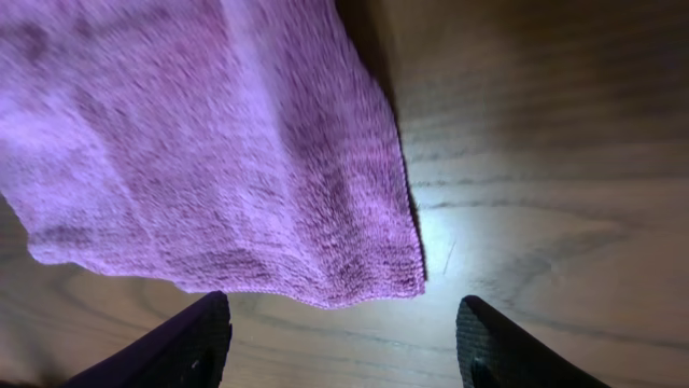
- Give me the depth of the fabric near (201,171). (Unit: mm) Tell me briefly.
- 172 mm, roughly.
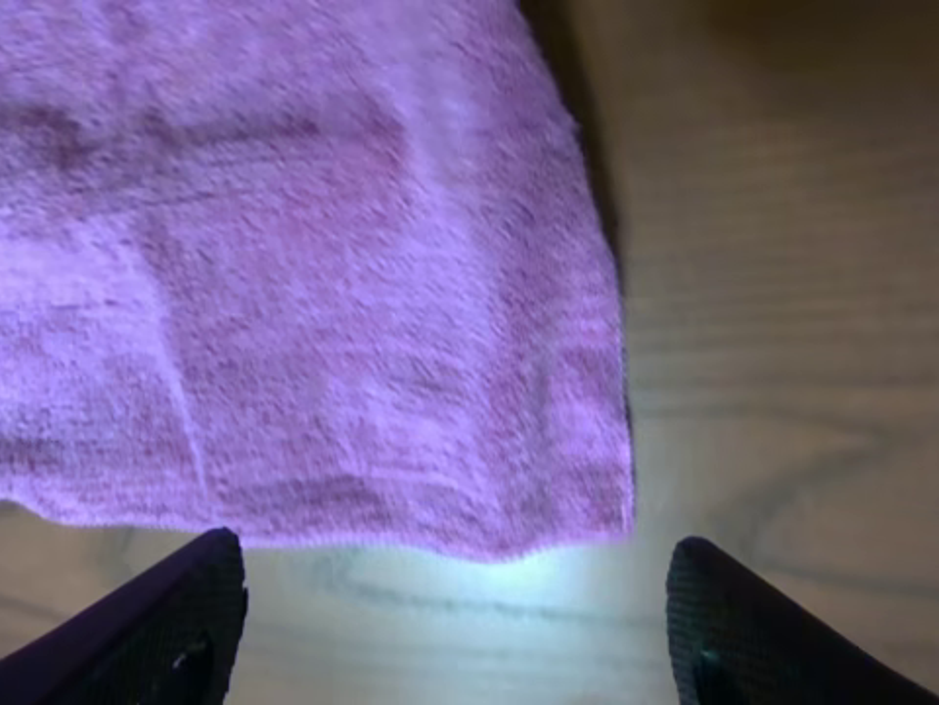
- Give me the depth of the fabric near (225,263). (Unit: mm) Tell me briefly.
- 198 mm, roughly.
